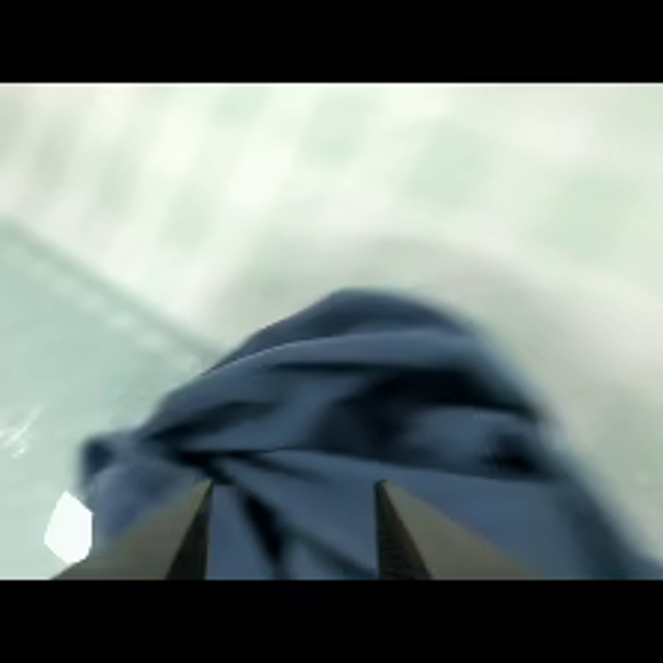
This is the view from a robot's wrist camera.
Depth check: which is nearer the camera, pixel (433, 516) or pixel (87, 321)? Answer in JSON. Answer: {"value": "pixel (433, 516)"}
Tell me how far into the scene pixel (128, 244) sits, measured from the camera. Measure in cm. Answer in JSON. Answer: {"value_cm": 47.6}
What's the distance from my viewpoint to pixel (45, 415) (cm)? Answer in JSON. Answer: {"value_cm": 51.7}
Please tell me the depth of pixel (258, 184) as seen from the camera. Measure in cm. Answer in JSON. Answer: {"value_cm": 41.5}
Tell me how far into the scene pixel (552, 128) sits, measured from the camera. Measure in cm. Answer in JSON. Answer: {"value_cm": 32.1}
